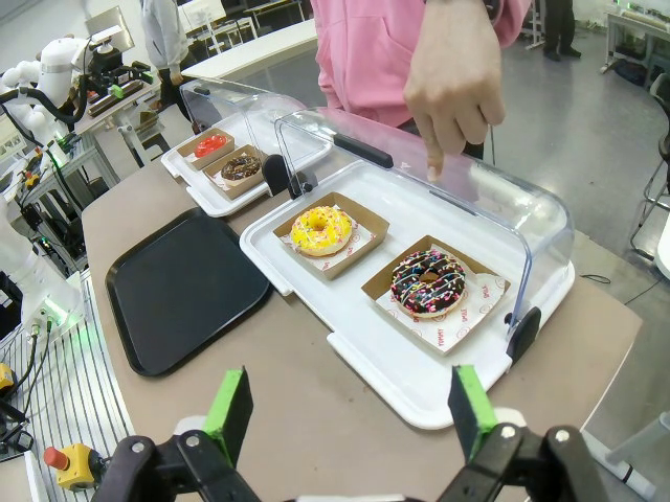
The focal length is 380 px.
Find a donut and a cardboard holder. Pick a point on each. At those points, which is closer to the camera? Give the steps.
Donut: pixel (429, 279), depth ≈ 44.7 cm
Cardboard holder: pixel (366, 219), depth ≈ 57.8 cm
Depths: 44.7 < 57.8
Answer: donut
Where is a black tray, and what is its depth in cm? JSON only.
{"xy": [180, 288], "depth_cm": 60.2}
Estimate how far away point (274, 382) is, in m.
0.439
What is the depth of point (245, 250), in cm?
58.6
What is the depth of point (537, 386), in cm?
35.9
